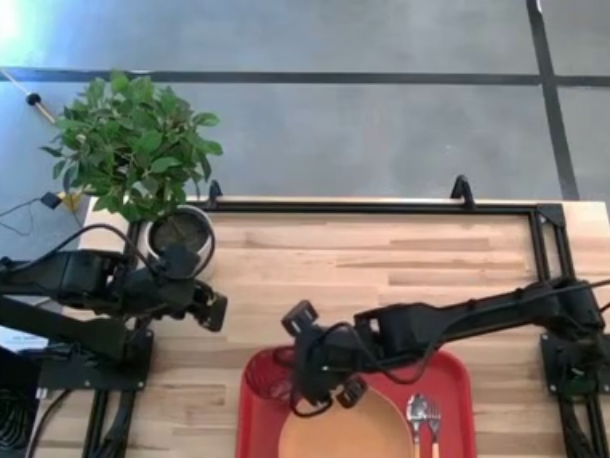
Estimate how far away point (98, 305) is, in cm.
67.0
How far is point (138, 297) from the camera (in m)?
0.685
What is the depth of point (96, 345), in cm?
88.9
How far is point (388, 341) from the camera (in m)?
0.659
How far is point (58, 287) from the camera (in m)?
0.657
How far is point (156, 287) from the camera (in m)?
0.664
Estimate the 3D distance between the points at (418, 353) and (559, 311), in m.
0.185
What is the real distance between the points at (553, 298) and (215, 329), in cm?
48.0
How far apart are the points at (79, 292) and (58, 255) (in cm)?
6.8
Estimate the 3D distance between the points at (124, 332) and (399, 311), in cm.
55.6
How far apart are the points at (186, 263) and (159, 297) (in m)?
0.119
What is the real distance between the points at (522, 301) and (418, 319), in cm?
13.5
